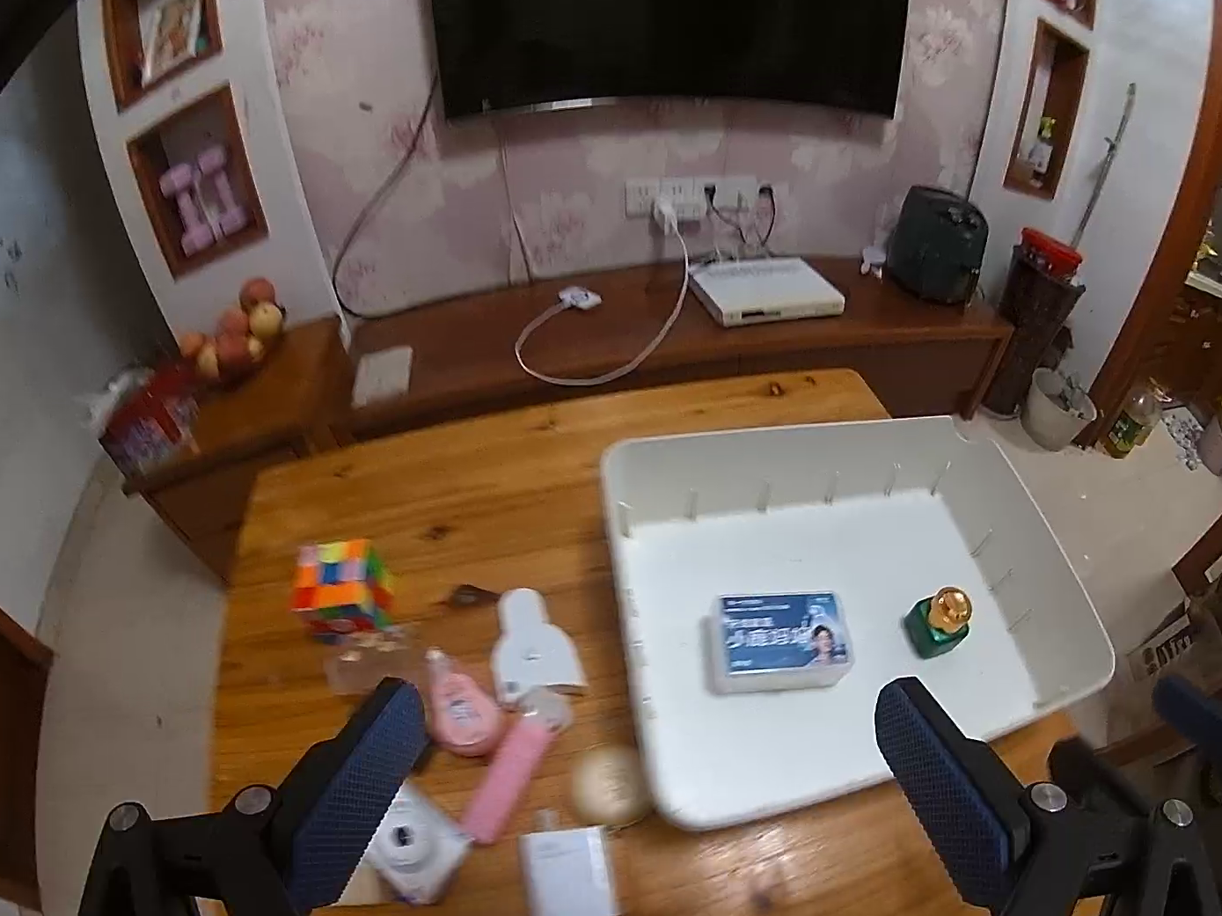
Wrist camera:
> Distance of the cube from the lens? A rough figure will do.
321 mm
> need width of the blue floss box
A rough figure will do.
61 mm
> What depth would a depth sensor at the camera report for the blue floss box? A rough figure will do.
325 mm
